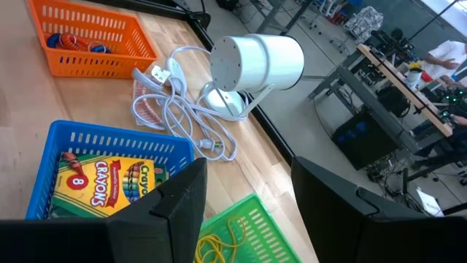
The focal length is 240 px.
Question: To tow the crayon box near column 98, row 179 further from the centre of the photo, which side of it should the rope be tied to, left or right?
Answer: left

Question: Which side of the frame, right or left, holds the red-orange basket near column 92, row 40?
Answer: left

